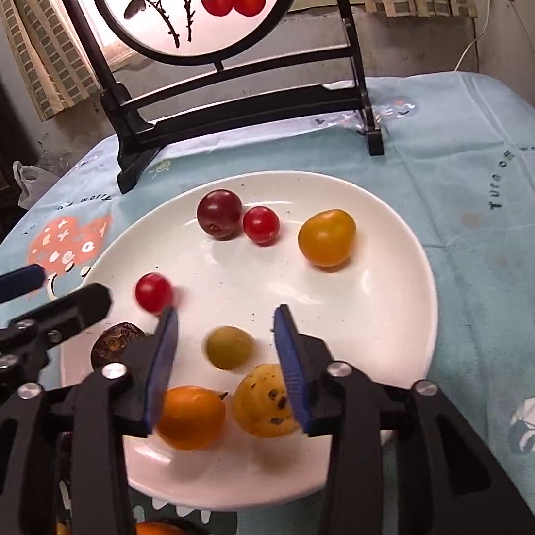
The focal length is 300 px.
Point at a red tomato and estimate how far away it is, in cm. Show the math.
Pixel: (152, 290)
Opposite edges: (139, 304), (168, 280)
Apparent span = sqrt((168 - 139)**2 + (304 - 280)**2) = 38 px
True span ~ 2.7 cm
Depth = focal length * true span / apparent span = 300 * 2.7 / 38 = 21.3 cm
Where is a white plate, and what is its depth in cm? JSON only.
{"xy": [373, 310], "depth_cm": 16.4}
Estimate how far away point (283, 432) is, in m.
0.120
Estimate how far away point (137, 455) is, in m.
0.129
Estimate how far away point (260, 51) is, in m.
0.827
